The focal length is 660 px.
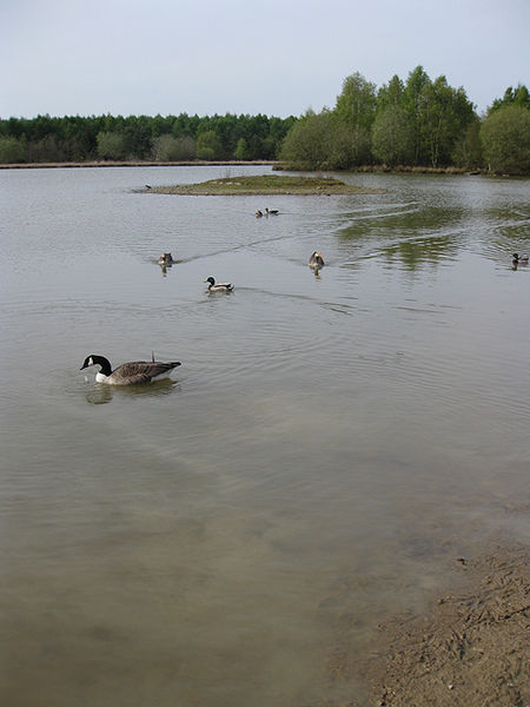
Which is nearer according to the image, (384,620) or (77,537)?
(384,620)

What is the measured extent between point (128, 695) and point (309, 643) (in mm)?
1587

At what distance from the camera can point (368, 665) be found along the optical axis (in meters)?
5.51

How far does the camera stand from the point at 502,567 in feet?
22.2

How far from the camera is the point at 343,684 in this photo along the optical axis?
5.34 metres

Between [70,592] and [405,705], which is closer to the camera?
[405,705]

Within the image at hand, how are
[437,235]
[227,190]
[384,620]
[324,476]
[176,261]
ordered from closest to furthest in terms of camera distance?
[384,620] → [324,476] → [176,261] → [437,235] → [227,190]

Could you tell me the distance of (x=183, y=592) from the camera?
662cm

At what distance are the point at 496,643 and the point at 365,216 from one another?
42.5 metres

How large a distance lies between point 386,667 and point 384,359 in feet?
30.4

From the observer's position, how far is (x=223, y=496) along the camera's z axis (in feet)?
27.8

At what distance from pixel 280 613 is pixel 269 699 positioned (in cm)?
103

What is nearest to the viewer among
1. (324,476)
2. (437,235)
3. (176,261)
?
(324,476)

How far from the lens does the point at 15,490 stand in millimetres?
8711

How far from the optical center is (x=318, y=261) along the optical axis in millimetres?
25516

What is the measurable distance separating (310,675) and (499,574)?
2.35m

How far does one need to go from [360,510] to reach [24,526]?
4.07 meters

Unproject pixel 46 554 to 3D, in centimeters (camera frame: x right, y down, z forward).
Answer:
(-243, 223, 730)

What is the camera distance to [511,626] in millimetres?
5844

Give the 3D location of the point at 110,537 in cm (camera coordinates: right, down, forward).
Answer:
(-179, 214, 762)

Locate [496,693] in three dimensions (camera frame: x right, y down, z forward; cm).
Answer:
(180, 265, 513)

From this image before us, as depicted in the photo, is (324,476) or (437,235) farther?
(437,235)

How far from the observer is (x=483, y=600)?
6242mm
